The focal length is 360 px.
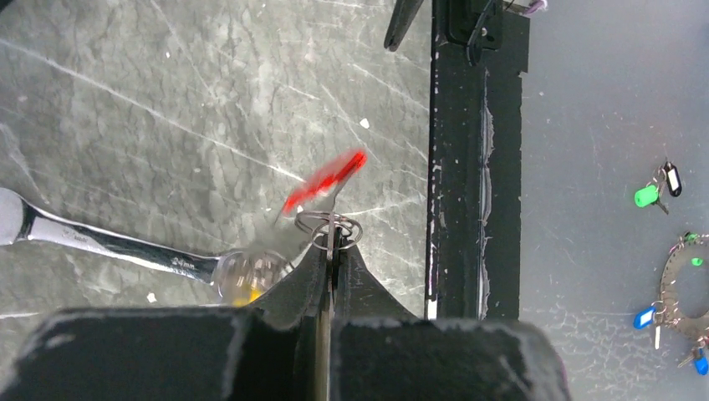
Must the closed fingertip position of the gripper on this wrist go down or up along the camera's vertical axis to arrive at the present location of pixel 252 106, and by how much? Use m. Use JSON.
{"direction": "up", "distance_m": 0.104}

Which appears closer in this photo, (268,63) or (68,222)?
(68,222)

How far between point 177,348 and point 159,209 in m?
0.30

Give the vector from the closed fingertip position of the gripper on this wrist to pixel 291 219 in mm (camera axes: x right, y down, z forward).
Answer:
(-51, -2, 183)

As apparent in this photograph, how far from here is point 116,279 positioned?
0.28 meters

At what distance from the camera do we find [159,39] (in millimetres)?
298

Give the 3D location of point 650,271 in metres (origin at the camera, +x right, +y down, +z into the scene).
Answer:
(0.405, 0.095, 0.488)

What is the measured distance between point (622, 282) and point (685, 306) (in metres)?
0.12

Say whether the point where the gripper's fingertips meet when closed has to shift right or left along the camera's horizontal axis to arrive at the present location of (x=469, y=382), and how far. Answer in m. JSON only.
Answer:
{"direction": "right", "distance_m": 0.016}

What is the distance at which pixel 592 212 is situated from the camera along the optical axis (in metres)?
0.45

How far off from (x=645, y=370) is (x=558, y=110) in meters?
0.37

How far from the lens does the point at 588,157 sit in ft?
1.48

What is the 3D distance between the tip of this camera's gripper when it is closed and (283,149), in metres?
0.20

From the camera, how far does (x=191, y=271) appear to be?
0.30 m

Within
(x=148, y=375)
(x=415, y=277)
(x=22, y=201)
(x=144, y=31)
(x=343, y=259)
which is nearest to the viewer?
(x=148, y=375)

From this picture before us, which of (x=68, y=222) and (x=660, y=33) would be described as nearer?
(x=68, y=222)

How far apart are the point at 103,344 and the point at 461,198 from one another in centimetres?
38.6

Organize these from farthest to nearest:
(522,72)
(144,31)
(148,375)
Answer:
(522,72), (144,31), (148,375)

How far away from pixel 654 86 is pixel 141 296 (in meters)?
0.67

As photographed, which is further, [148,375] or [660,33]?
[660,33]

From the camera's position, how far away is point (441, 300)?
1.253 ft

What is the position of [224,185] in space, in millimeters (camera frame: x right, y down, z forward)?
(-112, -15, 313)

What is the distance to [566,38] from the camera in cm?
44.3

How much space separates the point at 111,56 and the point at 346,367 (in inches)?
13.64

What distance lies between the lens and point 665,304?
49.1 cm

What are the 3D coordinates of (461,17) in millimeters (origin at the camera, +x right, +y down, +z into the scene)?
(117, -200, 386)

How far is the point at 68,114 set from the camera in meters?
0.28
